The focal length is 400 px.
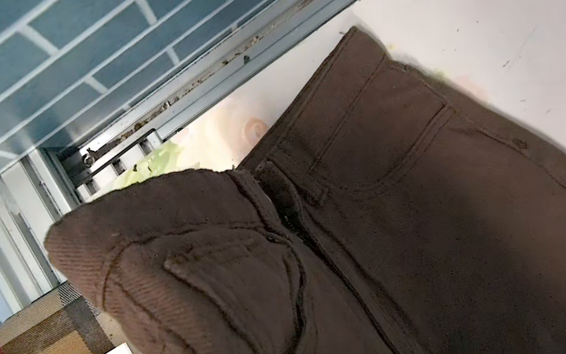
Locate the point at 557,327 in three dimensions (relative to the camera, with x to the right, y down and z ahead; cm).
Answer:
(20.3, 10.6, 31.9)

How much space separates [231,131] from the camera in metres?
0.335

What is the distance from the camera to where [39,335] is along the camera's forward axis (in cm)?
28.1

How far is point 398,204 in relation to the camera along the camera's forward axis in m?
0.327

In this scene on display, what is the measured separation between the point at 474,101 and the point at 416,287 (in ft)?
0.476

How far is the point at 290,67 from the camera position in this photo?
34.4 centimetres

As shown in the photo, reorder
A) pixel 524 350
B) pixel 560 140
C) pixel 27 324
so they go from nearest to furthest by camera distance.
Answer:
pixel 27 324 < pixel 524 350 < pixel 560 140

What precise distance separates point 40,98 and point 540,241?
0.387 metres

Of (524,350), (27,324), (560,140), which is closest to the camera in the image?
(27,324)

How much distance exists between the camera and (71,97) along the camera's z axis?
306 millimetres

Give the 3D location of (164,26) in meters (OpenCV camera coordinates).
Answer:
(-0.093, -0.106, 0.309)

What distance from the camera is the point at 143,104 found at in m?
0.383

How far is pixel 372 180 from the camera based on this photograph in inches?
12.90

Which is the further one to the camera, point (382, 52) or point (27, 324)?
point (382, 52)

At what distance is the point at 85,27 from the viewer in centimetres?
25.4

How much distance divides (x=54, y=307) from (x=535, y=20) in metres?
0.430

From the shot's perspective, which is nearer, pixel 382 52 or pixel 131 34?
pixel 131 34

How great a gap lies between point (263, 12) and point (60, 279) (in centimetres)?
29.2

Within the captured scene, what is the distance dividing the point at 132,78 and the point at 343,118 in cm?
18.1

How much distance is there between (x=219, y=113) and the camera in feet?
1.101

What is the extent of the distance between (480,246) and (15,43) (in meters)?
0.345

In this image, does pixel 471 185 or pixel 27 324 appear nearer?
pixel 27 324

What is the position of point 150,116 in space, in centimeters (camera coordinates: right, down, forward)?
(-12.9, -5.3, 38.1)
